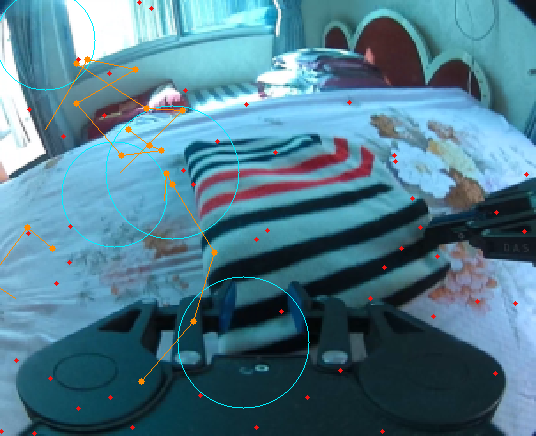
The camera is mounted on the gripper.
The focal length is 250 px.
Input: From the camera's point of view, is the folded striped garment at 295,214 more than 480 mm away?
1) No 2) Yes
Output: 1)
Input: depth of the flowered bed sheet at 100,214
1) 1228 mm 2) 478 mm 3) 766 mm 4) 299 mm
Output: 4)
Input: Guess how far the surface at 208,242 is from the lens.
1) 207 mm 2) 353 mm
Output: 1)
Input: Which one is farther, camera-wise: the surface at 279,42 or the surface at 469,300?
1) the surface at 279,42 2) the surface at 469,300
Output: 1)
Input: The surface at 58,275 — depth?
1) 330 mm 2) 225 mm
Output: 2)
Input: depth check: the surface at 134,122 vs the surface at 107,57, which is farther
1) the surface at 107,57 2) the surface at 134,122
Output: 1)
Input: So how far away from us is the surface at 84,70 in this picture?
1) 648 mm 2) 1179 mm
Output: 2)
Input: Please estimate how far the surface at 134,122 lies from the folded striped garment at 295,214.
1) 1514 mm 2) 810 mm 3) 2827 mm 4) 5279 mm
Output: 2)
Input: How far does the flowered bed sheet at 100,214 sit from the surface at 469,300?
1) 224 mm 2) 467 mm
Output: 2)
